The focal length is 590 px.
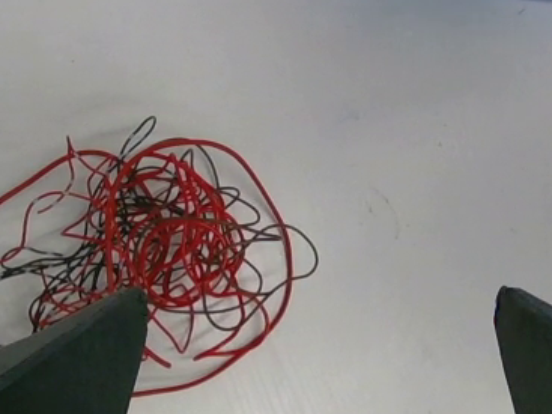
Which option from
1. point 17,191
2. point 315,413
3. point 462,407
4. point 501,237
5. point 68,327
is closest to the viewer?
point 68,327

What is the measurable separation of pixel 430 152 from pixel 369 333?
0.151 metres

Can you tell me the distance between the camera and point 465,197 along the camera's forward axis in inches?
18.56

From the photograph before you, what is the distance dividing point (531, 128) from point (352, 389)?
277 millimetres

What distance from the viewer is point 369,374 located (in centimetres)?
42.3

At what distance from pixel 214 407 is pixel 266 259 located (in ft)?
0.335

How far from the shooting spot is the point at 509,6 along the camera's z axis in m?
0.510

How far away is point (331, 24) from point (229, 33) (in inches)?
3.19

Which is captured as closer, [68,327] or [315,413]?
[68,327]

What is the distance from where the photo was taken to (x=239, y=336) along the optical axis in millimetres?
391

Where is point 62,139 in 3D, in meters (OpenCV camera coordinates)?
(-0.127, -0.040, 0.365)

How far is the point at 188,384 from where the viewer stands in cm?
37.3

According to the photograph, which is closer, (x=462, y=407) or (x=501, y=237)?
(x=462, y=407)

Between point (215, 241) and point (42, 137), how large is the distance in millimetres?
118

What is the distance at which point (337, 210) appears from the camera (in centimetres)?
42.8

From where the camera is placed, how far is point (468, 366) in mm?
455

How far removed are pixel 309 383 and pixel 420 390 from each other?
3.69 inches

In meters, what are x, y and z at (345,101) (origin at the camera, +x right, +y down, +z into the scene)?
(0.052, -0.078, 0.439)

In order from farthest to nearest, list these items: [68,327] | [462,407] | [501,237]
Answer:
[501,237]
[462,407]
[68,327]

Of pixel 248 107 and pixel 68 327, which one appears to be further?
pixel 248 107

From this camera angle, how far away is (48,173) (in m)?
0.360

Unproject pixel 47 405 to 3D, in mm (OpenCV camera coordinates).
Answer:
(-37, 33, 99)

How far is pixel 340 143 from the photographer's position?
43.5cm
